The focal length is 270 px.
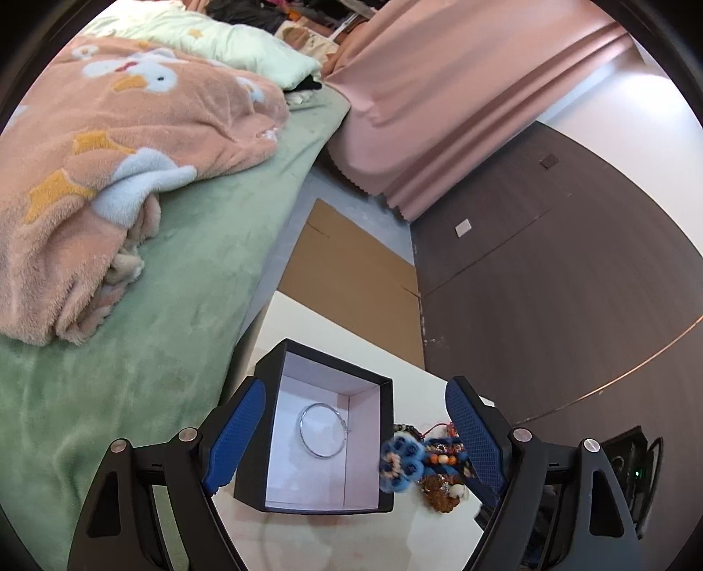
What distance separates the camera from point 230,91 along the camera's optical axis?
11.29 inches

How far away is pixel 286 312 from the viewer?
0.870 ft

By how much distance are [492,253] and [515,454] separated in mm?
1187

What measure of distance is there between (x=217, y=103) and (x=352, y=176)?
47.39 inches

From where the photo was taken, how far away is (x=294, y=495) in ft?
0.57

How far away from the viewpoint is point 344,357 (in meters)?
0.28

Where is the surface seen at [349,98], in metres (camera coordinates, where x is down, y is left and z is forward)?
(-1.019, 0.022, 1.049)

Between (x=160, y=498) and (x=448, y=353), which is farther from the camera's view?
(x=448, y=353)

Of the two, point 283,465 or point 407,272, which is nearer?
point 283,465

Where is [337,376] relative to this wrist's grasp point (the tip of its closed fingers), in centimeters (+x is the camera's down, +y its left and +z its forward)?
(2.4, 1.3, 9.0)

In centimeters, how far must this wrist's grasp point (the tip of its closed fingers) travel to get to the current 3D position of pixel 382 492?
12.0

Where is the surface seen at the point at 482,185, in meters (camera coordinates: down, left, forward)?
(-0.684, -0.735, 1.307)

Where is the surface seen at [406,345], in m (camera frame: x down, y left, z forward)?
(0.168, -0.221, 1.107)

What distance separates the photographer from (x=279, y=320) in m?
0.26

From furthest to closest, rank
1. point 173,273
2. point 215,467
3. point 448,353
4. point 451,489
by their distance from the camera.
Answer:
point 448,353
point 451,489
point 173,273
point 215,467

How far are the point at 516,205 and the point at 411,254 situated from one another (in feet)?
2.32

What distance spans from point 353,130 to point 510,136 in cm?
89.7

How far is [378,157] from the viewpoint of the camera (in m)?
1.29

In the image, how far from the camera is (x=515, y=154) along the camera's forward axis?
3.788 feet

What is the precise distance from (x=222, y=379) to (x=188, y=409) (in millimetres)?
43

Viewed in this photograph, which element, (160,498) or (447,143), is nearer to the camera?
(160,498)

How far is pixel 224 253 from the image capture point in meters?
0.25

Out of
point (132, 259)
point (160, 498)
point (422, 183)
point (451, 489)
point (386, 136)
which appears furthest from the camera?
point (422, 183)

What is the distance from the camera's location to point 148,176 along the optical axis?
0.16m

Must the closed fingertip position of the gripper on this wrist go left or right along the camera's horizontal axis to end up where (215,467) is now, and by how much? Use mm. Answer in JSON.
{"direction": "left", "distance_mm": 40}

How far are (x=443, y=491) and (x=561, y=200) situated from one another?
116.2 cm

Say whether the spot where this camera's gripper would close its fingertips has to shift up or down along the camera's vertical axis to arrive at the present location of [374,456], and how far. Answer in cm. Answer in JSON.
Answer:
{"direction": "down", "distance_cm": 8.9}
